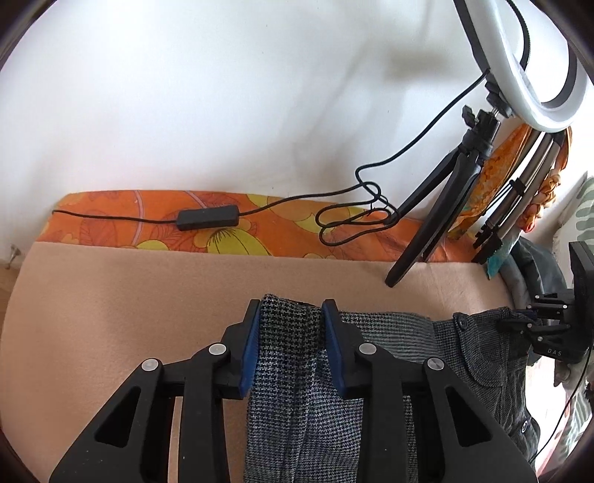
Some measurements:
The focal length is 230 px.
Between the beige blanket at x=130, y=297 and the orange floral sheet at x=105, y=233, the nearer to the camera turns out to be the beige blanket.
The scene depth at the spot at pixel x=197, y=98 is 6.8 in.
Given the spot at pixel x=430, y=270 and the tripod leg at x=420, y=242, the farther one from the lens is the spot at pixel x=430, y=270.
The tripod leg at x=420, y=242 and the beige blanket at x=130, y=297 sit about 10.7 in from each other.
